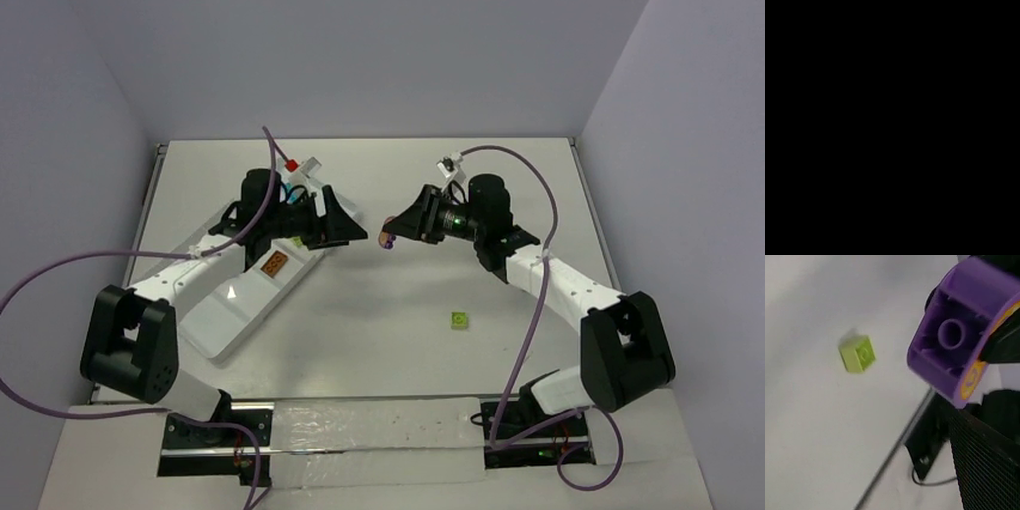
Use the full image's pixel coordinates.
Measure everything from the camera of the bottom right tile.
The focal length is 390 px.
[request] Width of the green lego at pixel (859, 353) please. I need it in inches.
[reply] 1.4
[request] Which lies at the greater depth: the purple lego at pixel (962, 332) or the green lego at pixel (859, 353)?
[reply] green lego
[request] Give me the direct distance from the green lego at pixel (859, 353) to the purple lego at pixel (962, 332). I need it in inches.
[reply] 10.6
